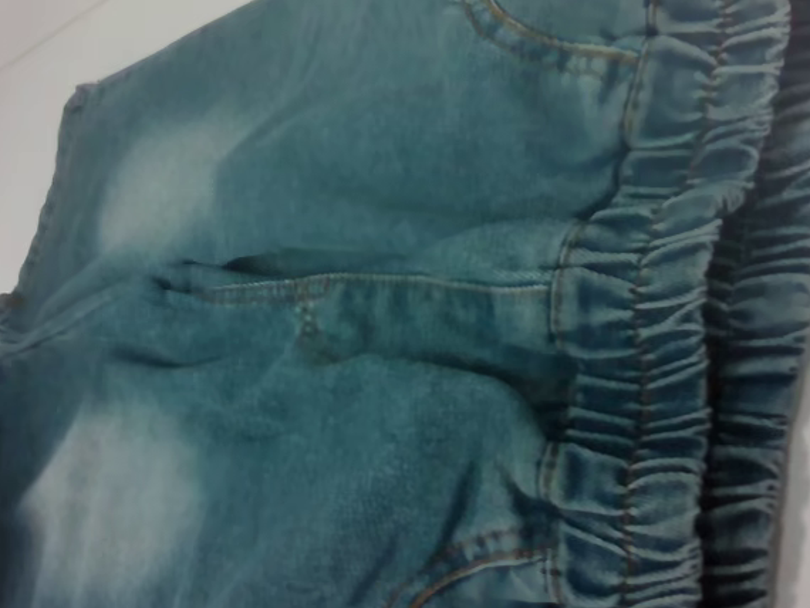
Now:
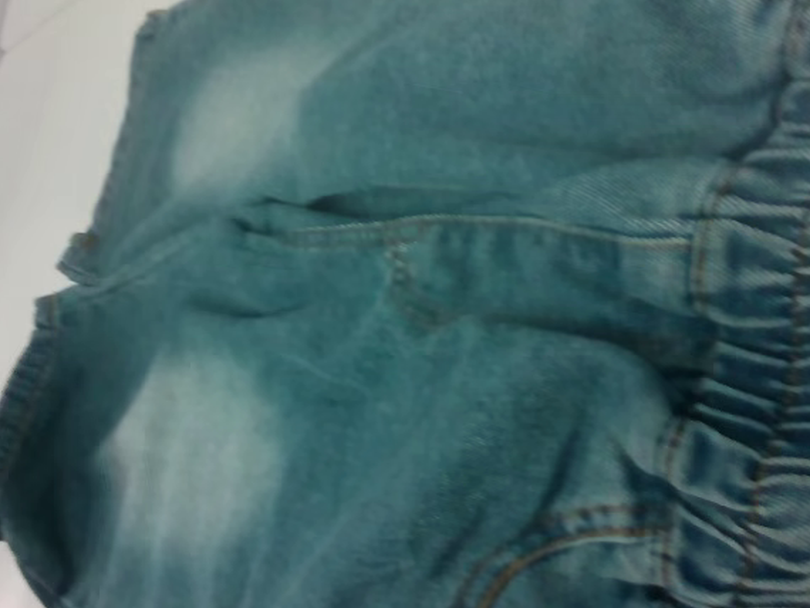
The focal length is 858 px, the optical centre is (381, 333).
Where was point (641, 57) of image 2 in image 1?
[506, 135]
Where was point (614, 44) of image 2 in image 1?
[484, 124]
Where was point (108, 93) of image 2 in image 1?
[35, 160]
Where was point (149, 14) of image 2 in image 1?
[78, 87]
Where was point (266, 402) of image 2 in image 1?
[185, 447]
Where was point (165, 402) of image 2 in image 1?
[88, 453]
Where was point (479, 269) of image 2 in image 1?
[376, 317]
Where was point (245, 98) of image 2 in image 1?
[167, 166]
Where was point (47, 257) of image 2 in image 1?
out of view
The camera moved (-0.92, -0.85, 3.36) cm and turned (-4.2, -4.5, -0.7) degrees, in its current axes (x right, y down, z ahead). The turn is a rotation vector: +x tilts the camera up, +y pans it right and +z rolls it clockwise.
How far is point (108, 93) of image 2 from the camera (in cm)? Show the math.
Same point in image 1: (35, 160)
Lens distortion: small
Corrected for the turn = (35, 160) rotated by (4.2, 4.5, 0.7) degrees = (108, 95)
Disparity in y = 95 - 93 = 2 px, too small to triangulate
Depth by eye ≈ 63.5 cm
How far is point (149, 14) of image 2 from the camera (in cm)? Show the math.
Same point in image 1: (78, 87)
Lens distortion: small
Corrected for the turn = (78, 87) rotated by (4.2, 4.5, 0.7) degrees = (149, 21)
Disparity in y = 21 - 14 = 7 px, too small to triangulate
Depth by eye ≈ 58.6 cm
